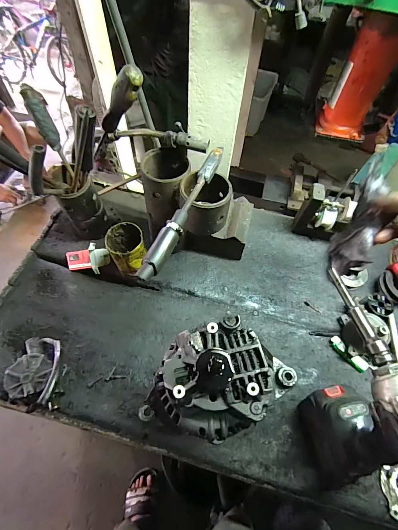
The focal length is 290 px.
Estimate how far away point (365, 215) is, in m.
0.386
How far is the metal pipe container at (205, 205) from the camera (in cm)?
51.2
